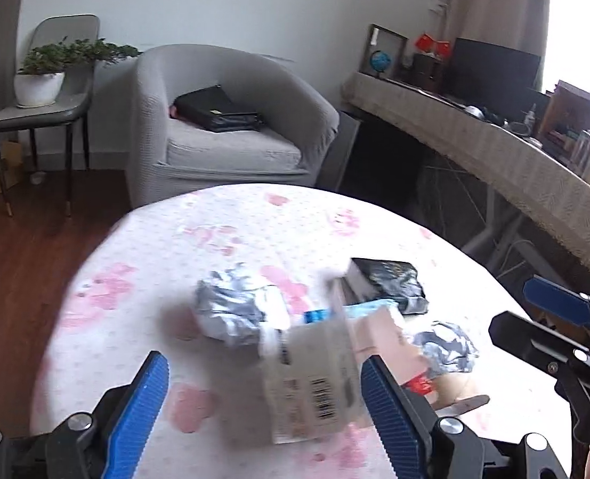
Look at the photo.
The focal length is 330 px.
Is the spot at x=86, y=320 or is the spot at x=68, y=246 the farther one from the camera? The spot at x=68, y=246
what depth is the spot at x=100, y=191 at Approx. 50.6 in
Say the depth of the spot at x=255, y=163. Approx. 42.7 in
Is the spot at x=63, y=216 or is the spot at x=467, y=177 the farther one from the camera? The spot at x=467, y=177
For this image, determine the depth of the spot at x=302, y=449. Approx. 6.1 in
